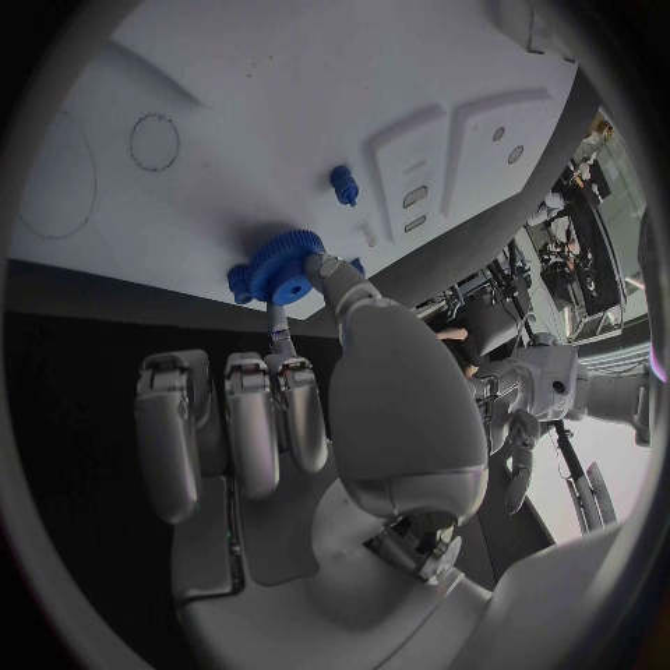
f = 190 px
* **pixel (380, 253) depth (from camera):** 20.2cm
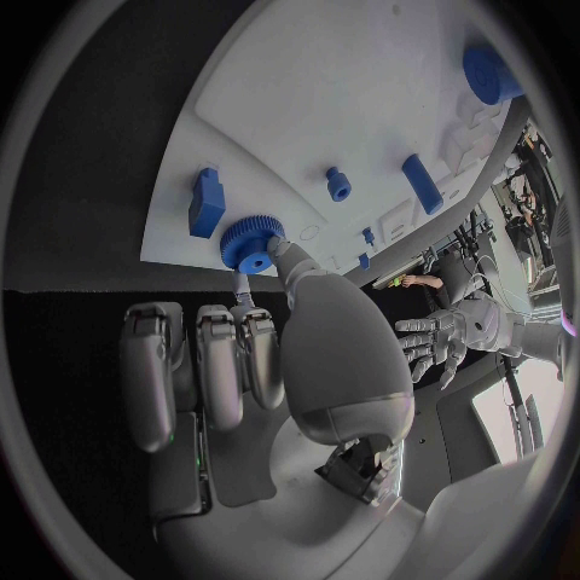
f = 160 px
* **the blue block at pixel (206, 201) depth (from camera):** 6.3cm
